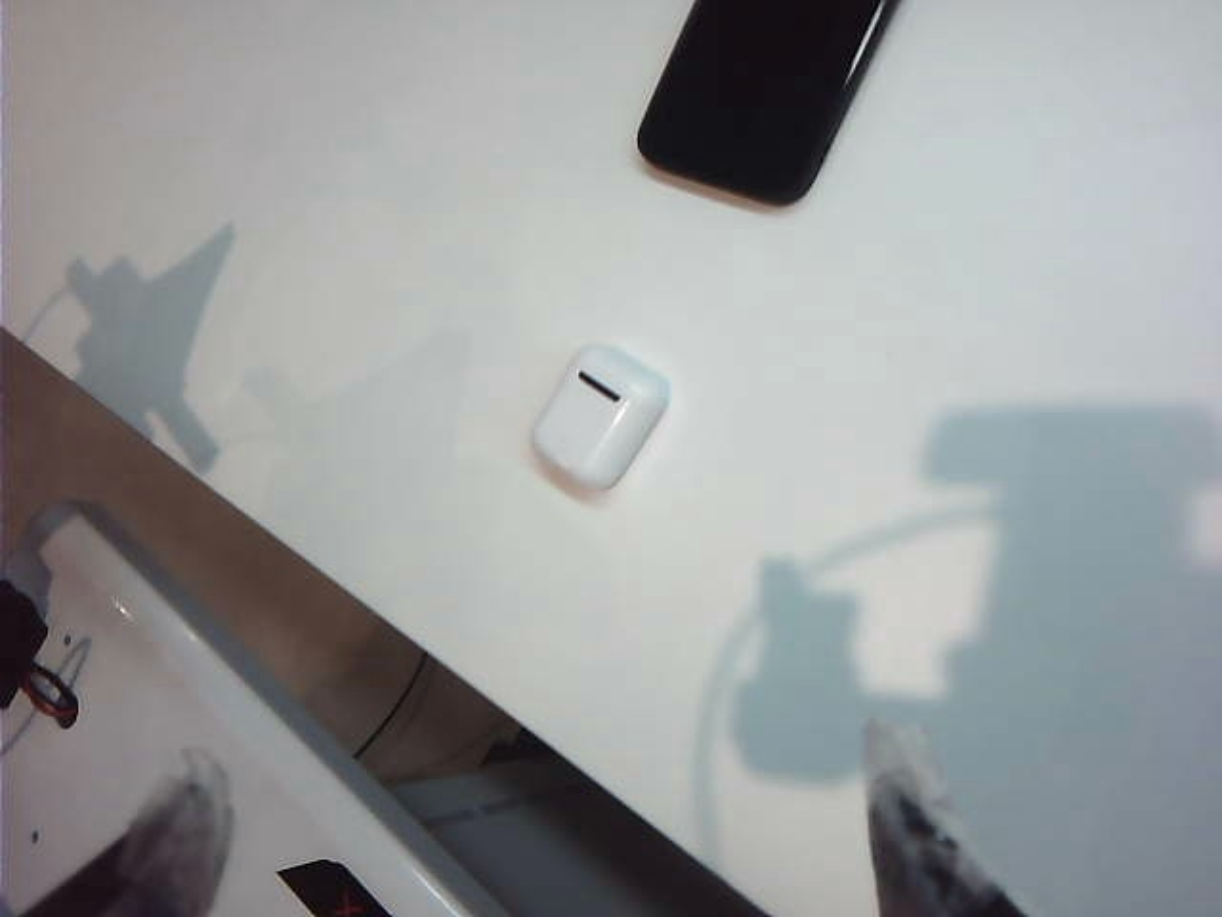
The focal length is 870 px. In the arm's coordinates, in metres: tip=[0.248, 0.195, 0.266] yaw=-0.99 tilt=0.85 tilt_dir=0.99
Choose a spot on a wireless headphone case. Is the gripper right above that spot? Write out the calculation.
Wireless headphone case: pixel (598, 411)
Where the gripper would land: (879, 694)
Offset right in the image ≈ -0.101 m
Offset up in the image ≈ 0.106 m
Image right, in the arm's axes = (cos(yaw), sin(yaw)) = (cos(-0.99), sin(-0.99)) = (0.549, -0.836)
Image up, in the arm's axes = (-sin(yaw), cos(yaw)) = (0.836, 0.549)
Move = offset right * image right + offset up * image up = -0.101 * (0.549, -0.836) + 0.106 * (0.836, 0.549) = (0.033, 0.143) m
Goal = tip + move = (0.248, 0.195) + (0.033, 0.143) = (0.281, 0.338) m
Length of the move = sqrt(0.033^2 + 0.143^2) = 0.147 m
Lined up (within 0.02 m)? 0.147 >= 0.02, so no
